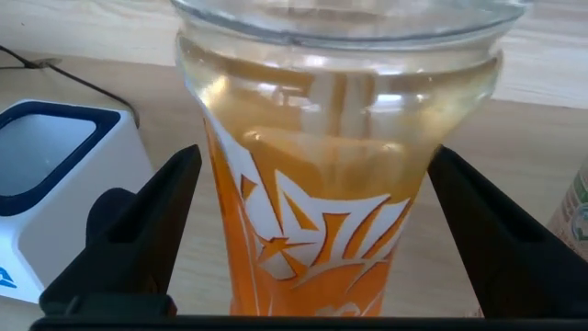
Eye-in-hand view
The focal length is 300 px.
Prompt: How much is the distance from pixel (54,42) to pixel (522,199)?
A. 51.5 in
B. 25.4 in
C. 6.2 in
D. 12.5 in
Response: B. 25.4 in

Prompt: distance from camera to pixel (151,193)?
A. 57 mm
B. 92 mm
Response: B. 92 mm

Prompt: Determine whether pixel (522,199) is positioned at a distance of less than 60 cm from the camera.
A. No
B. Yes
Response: B. Yes

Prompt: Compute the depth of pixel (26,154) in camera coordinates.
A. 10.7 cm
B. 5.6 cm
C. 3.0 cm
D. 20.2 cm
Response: D. 20.2 cm

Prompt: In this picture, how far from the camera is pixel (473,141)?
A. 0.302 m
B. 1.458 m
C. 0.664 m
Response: A. 0.302 m

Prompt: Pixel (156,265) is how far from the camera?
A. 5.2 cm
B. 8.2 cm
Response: B. 8.2 cm

